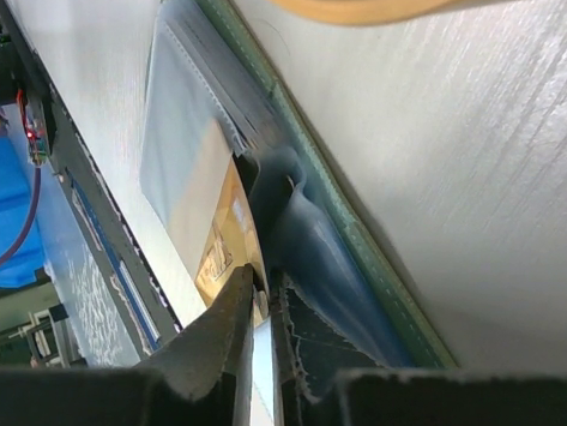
Operator: Let me know the depth of the point at <178, 201>. (in centimeters)
Robot: 19.0 cm
Operator: Let me know the depth of the point at <23, 149>. (in centimeters)
Robot: 72.9 cm
Operator: Let me know the depth of the point at <565, 299>. (in centimeters)
Robot: 8.7 cm
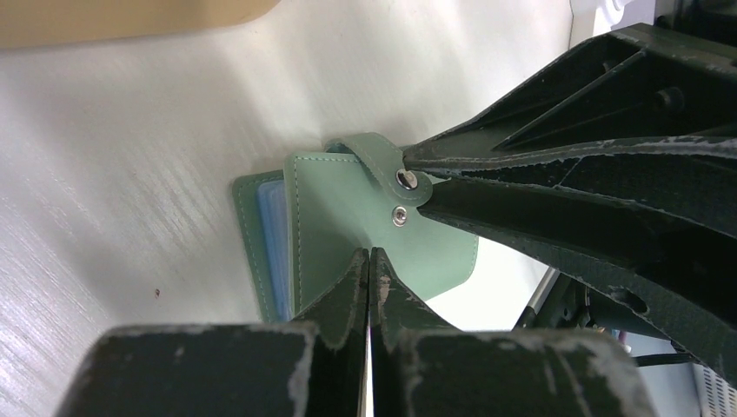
Operator: Let me know the depth of the point at <44, 302>. (in centimeters)
Robot: 10.5 cm
Operator: Let me know the depth of the point at <302, 205>. (in centimeters)
Robot: 13.6 cm
Operator: Let me know the depth of the point at <328, 143>. (in centimeters)
Robot: 16.5 cm
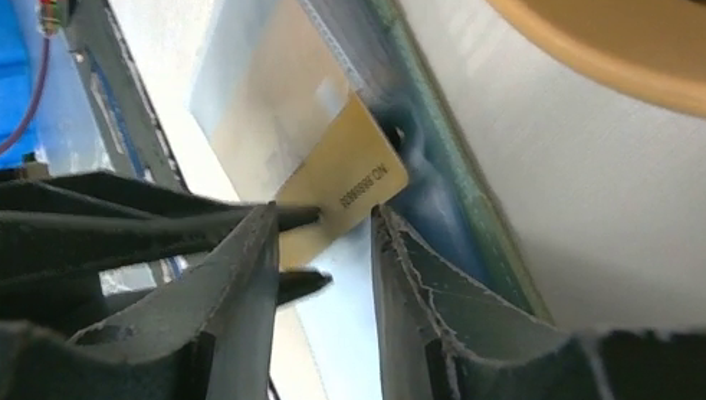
Operator: Let me know the depth of the point at <118, 121>. (in centimeters)
Robot: 40.0 cm
Operator: Let me know the depth of the point at <302, 137>. (in centimeters)
Robot: 16.2 cm
Operator: Let me know the depth of the point at <409, 350>. (in centimeters)
Robot: 9.1 cm
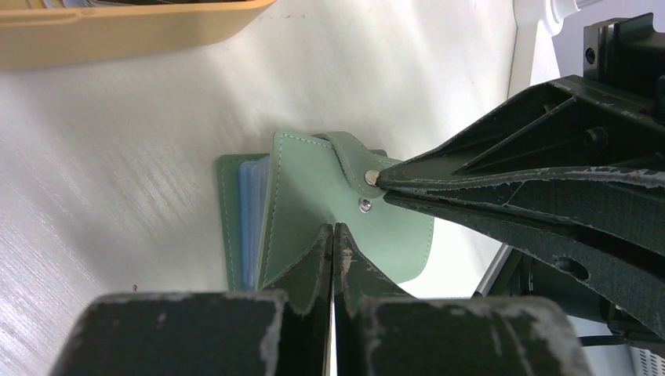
Operator: Let me know the depth of the point at <40, 44>. (in centimeters)
Robot: 8.7 cm
Operator: Let me know the depth of the point at <41, 274>. (in centimeters)
Robot: 10.6 cm
Operator: Let me know the depth of the point at <143, 110>. (in centimeters)
Robot: 12.5 cm
